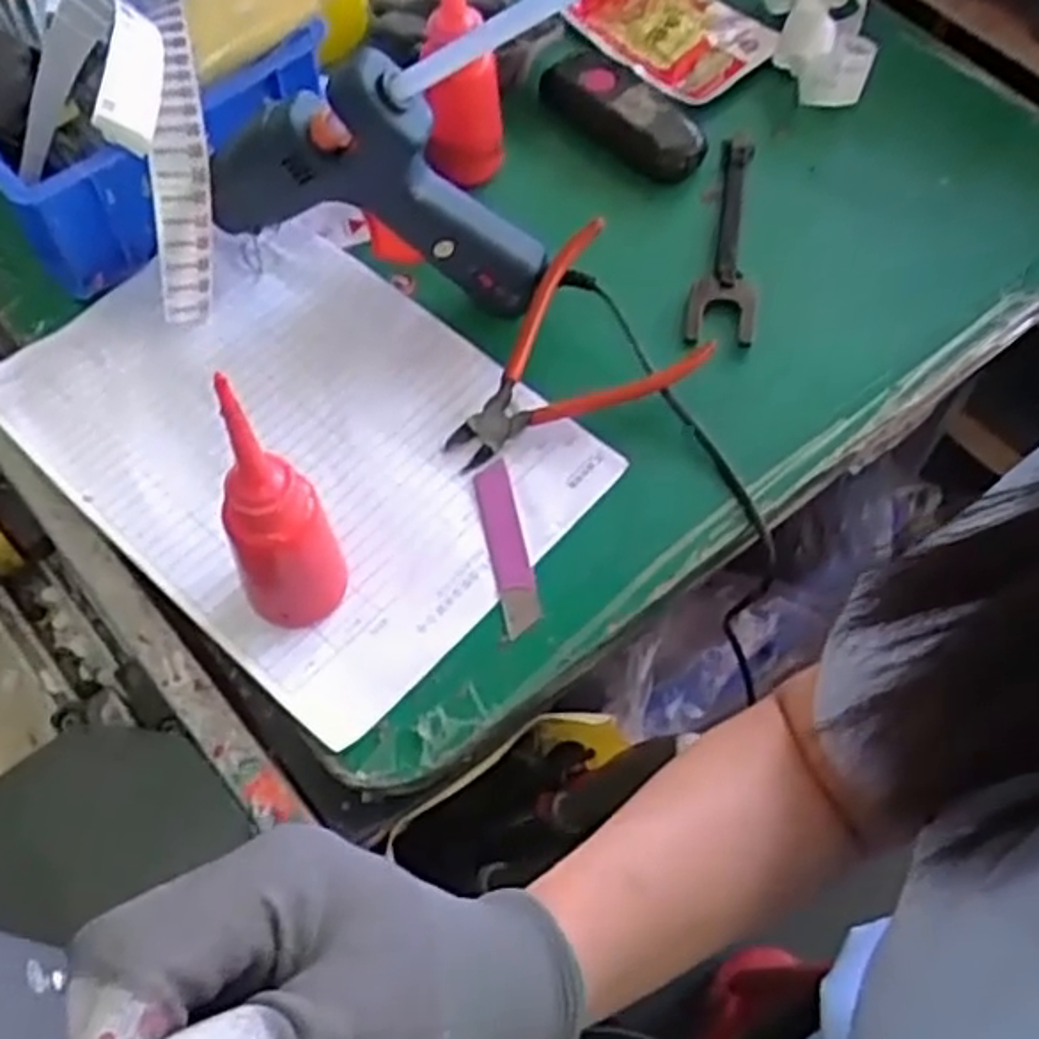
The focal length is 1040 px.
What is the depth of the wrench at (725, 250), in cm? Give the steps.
Edges: (722, 145), (701, 329)
True size parallel to the image plane ≈ 10.8 cm
Size in pixels = √((722 − 701)² + (329 − 145)²) = 185 px
Depth = focal length × true size ÷ size in pixels = 1040 × 10.8 ÷ 185 = 60.7 cm
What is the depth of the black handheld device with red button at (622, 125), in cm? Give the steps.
Edges: (550, 65), (697, 168)
True size parallel to the image plane ≈ 10.9 cm
Size in pixels = √((697 − 550)² + (168 − 65)²) = 179 px
Depth = focal length × true size ÷ size in pixels = 1040 × 10.9 ÷ 179 = 63.3 cm
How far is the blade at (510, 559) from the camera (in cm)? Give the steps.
Edges: (487, 463), (526, 630)
True size parallel to the image plane ≈ 8.6 cm
Size in pixels = √((526 − 487)² + (630 − 463)²) = 171 px
Depth = focal length × true size ÷ size in pixels = 1040 × 8.6 ÷ 171 = 52.3 cm
